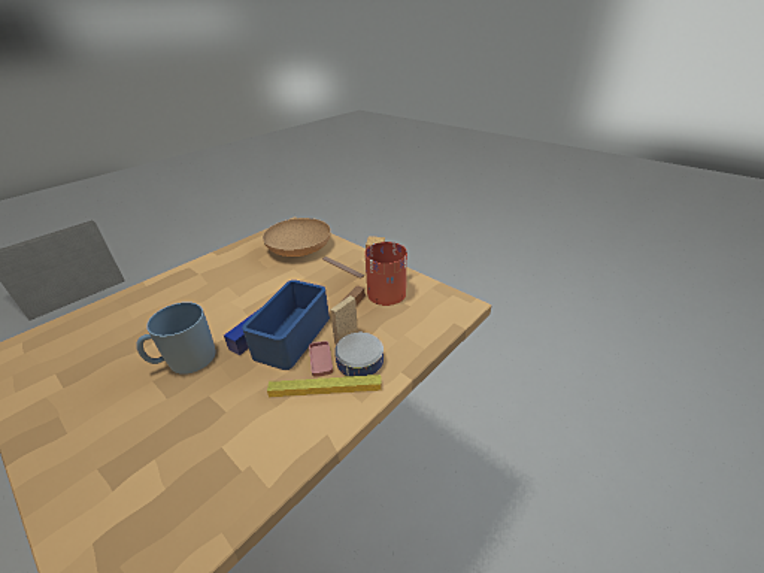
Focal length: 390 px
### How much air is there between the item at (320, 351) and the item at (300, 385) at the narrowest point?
0.7 in

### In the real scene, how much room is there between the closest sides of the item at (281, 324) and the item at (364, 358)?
2.5 in

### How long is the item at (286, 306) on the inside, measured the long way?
5.8 in

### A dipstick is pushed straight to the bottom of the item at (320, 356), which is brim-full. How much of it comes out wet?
0.3 in

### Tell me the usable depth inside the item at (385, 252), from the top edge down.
4.1 in

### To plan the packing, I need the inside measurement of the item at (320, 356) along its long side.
2.9 in

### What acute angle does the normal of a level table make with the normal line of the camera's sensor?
54°

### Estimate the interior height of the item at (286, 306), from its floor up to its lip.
2.6 in

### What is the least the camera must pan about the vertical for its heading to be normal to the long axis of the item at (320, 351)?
78°

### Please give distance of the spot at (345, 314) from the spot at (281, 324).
6.0 in

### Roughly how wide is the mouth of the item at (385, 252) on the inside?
3.3 in

